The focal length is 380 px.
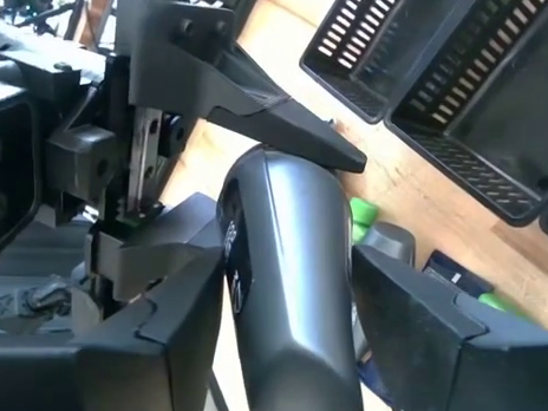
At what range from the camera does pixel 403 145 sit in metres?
0.312

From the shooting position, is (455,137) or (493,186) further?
(455,137)

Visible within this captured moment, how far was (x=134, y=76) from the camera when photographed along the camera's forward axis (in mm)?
120

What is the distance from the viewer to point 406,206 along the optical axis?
30.3 centimetres

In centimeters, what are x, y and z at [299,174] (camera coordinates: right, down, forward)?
(0.7, -0.8, 10.5)

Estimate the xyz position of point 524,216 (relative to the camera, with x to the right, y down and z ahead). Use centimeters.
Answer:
(12.5, 0.6, 19.4)

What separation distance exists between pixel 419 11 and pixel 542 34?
0.099 metres

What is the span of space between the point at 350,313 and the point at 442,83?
22.7cm

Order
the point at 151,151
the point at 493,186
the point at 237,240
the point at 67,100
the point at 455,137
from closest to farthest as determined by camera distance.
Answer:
1. the point at 237,240
2. the point at 67,100
3. the point at 151,151
4. the point at 493,186
5. the point at 455,137

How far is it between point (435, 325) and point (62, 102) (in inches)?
4.75

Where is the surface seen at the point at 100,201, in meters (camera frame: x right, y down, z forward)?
(-0.065, -0.002, 0.142)

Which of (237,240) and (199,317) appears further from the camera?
(237,240)

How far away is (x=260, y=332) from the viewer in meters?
0.074

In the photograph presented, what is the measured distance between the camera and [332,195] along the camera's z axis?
0.104m

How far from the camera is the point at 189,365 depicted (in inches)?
2.81

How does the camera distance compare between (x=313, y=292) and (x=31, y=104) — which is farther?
(x=31, y=104)

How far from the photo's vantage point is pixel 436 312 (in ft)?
0.223

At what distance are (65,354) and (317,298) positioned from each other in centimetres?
5.0

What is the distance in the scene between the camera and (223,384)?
433mm

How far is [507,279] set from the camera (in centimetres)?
24.4

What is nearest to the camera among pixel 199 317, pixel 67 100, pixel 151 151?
pixel 199 317

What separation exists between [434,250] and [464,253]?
0.021 metres

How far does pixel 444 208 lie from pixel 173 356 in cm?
26.0
